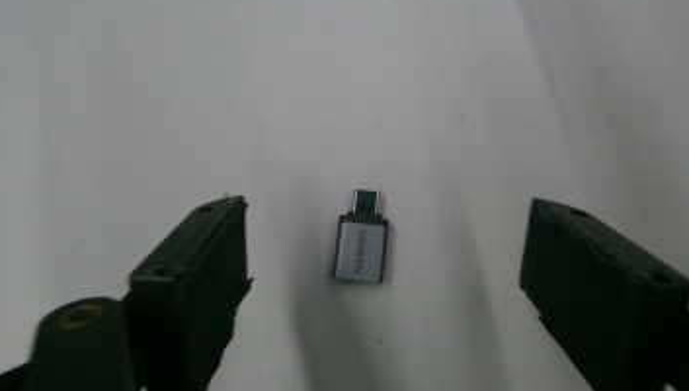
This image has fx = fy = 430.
Range to the white table @ x=127, y=75 in millimeters? No need to be exact. (Use 'can't see it' if it's out of view.) 143 millimetres
How far away from the viewer does the small silver adapter sit in millimeters? No need to be exact. (Use 'can't see it' if it's out of view.) 122 millimetres
